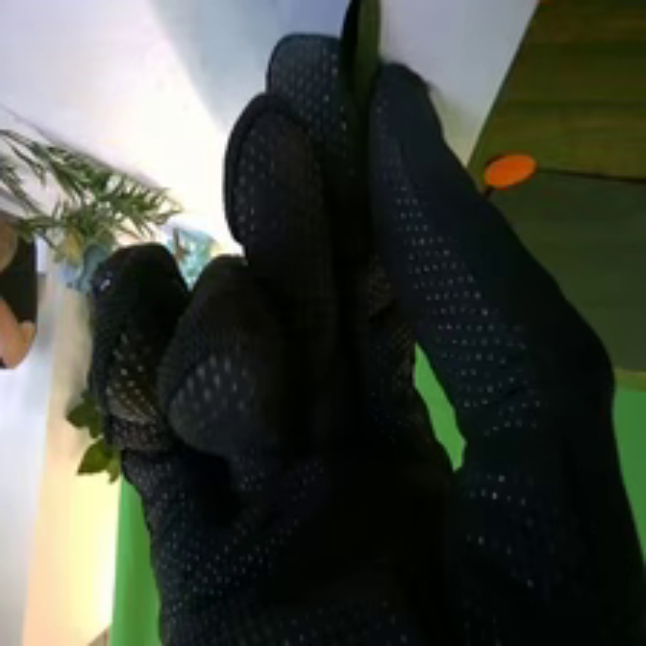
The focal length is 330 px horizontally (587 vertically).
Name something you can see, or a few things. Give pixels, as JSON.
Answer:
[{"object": "leafy sprig", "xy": [108, 194]}]

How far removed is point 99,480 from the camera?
2767 mm

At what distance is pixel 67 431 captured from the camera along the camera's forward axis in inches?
97.23

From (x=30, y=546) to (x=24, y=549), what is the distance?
3.9 centimetres

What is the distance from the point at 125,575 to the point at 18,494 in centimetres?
215.0

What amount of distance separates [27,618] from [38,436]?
70.7cm

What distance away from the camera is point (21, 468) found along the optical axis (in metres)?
2.29

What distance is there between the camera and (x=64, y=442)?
8.060 ft

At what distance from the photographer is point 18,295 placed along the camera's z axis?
204.5 cm

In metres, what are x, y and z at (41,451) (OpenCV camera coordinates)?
(-2.027, 0.524, 2.303)

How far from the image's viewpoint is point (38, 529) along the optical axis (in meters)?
2.31

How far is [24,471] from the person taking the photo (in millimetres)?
2292

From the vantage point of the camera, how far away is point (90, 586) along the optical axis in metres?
2.74

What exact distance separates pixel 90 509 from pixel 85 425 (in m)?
0.43

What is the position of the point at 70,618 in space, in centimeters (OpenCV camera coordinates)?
(-204.4, 134.2, 258.6)
